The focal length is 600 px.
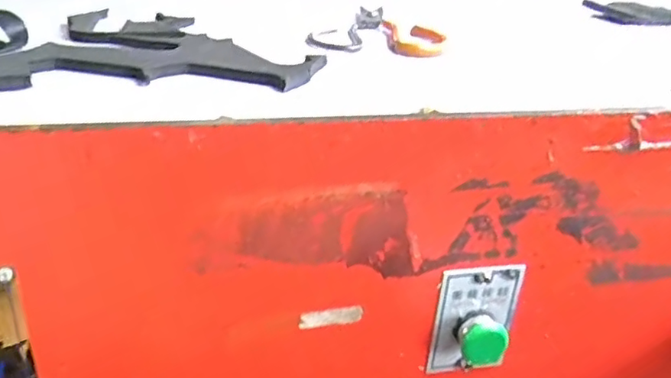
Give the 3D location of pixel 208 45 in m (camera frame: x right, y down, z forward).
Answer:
(-0.098, -0.111, 0.463)

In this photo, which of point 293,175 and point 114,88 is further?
point 114,88

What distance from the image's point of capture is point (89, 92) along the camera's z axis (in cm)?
38.5

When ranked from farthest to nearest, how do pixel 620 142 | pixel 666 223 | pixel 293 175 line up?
1. pixel 666 223
2. pixel 620 142
3. pixel 293 175

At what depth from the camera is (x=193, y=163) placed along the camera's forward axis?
33.2cm

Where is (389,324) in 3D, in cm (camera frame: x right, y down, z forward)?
(3.8, 9.6, 42.6)

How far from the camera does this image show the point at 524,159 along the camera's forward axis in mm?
384

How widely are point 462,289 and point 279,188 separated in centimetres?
15.6

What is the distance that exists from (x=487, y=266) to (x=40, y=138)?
0.289 metres

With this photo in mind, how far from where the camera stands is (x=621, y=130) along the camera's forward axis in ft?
1.256

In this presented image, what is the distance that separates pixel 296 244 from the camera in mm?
374

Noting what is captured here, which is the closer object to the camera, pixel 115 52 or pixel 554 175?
pixel 554 175

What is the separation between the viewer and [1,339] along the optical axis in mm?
351

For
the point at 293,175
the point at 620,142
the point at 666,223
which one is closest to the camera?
the point at 293,175

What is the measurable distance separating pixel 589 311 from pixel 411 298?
0.167 meters

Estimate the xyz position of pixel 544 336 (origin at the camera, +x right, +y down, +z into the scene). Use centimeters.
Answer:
(15.8, 11.2, 46.6)

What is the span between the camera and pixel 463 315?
1.414 ft

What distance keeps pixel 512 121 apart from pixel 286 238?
0.152 m

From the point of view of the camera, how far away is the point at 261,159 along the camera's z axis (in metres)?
0.341

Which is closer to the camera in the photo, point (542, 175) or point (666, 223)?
point (542, 175)

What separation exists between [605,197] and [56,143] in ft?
1.106

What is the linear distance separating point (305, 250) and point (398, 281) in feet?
0.233

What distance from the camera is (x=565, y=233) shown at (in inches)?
16.45
